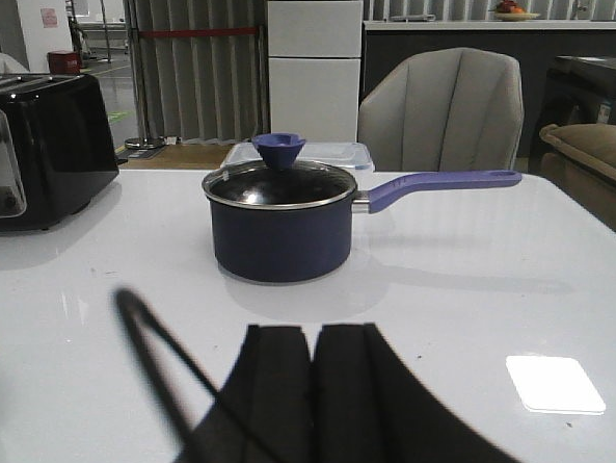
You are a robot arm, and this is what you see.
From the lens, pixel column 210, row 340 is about 17.7 inches away.
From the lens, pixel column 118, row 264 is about 22.8 inches away.
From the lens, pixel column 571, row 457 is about 13.2 inches away.
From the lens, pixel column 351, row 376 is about 3.9 inches away.
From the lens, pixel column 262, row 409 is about 3.5 inches away.
